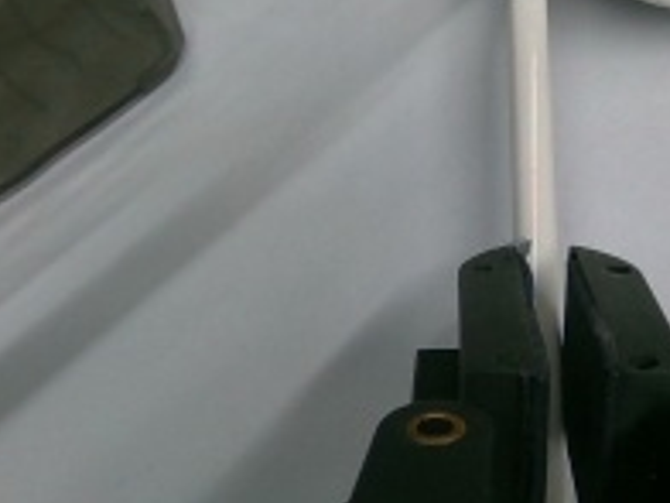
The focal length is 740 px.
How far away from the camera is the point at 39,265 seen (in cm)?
13.5

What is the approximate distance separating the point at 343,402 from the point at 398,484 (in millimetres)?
60

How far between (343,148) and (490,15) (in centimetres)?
4.4

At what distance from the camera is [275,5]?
0.157 meters

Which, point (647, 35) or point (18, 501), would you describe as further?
point (647, 35)

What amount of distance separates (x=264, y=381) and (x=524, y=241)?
0.155 feet

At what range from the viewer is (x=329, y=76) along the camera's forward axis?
14.9 cm

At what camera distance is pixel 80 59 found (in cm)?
13.1

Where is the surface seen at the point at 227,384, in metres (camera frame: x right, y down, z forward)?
(-0.016, 0.021, 0.124)

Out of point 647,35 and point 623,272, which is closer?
point 623,272

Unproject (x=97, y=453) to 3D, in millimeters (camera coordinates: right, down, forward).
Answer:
(-35, 31, 121)

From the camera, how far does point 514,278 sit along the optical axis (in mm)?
90

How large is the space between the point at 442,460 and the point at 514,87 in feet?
0.268

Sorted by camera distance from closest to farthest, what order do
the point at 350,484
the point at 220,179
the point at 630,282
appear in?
1. the point at 630,282
2. the point at 350,484
3. the point at 220,179

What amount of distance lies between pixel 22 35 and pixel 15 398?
0.055 metres

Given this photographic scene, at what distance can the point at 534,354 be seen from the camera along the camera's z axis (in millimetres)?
76

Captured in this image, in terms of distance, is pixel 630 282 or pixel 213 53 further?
pixel 213 53

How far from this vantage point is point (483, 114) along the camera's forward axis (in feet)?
0.467

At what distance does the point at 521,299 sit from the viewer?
86 millimetres

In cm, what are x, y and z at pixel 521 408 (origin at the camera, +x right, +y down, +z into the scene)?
(1.9, 1.6, 7.3)

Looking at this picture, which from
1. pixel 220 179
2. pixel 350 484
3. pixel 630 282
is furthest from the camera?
pixel 220 179

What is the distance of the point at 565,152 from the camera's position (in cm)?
13.8
